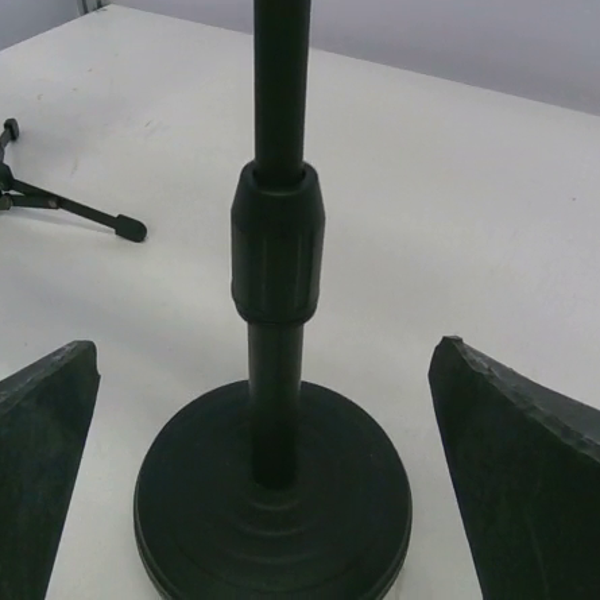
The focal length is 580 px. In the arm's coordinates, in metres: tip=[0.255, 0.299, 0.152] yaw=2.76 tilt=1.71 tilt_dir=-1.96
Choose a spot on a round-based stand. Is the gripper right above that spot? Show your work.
Round-based stand: at (239, 540)
Where the gripper would land: (284, 559)
Gap right in the picture ≈ -0.019 m
Gap up in the picture ≈ 0.009 m
Picture right, in the arm's axes = (cos(yaw), sin(yaw)) = (cos(2.76), sin(2.76)) = (-0.928, 0.372)
Picture up, in the arm's axes = (-sin(yaw), cos(yaw)) = (-0.372, -0.928)
Move = gap right × picture right + gap up × picture up = -0.019 × (-0.928, 0.372) + 0.009 × (-0.372, -0.928) = (0.014, -0.015) m
Goal = tip + move = (0.255, 0.299) + (0.014, -0.015) = (0.269, 0.284) m
Length of the move = √(0.014² + (-0.015)²) = 0.021 m
Lined up (within 0.02 m)? 0.021 ≥ 0.02, so no
